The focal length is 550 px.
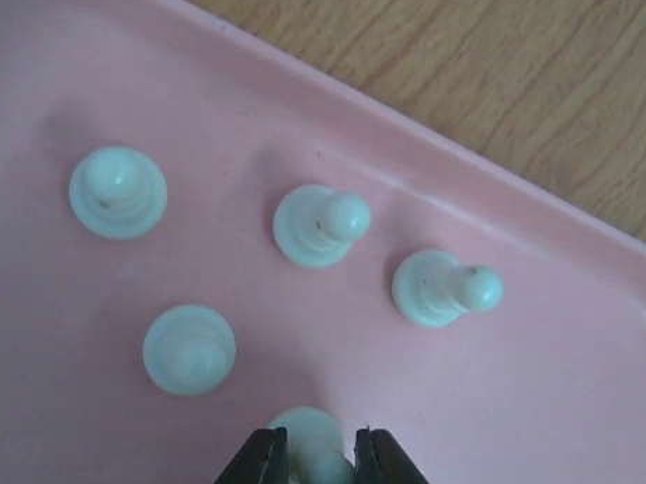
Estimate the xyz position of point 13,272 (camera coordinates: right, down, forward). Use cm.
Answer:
(-5.2, 0.5, 9.1)

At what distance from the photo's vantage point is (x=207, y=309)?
9.8 centimetres

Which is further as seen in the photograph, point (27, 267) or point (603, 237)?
point (603, 237)

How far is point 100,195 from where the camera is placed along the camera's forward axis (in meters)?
0.08

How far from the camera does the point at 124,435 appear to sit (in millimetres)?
94

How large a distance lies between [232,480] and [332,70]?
8.1 centimetres

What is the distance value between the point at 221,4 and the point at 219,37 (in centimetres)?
1.8

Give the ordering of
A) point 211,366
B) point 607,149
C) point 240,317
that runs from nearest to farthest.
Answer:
point 211,366 < point 240,317 < point 607,149

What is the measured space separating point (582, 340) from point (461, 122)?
0.187 ft

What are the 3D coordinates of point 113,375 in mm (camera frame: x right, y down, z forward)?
(-37, 23, 95)

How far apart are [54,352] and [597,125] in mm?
130

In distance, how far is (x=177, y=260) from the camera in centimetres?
10.0

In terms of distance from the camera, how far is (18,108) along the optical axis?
94 mm

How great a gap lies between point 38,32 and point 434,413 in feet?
0.34

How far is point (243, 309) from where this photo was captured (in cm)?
10.3

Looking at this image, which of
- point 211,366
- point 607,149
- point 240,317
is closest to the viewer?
point 211,366

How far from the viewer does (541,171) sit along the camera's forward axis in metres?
0.13

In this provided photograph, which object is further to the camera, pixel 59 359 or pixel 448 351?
pixel 448 351

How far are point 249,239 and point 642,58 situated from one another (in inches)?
4.43

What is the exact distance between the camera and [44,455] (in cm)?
9.0

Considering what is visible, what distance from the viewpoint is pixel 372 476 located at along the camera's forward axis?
7.4cm

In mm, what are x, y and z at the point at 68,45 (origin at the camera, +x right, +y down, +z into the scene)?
(-45, -34, 97)

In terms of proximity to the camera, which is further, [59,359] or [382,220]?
[382,220]
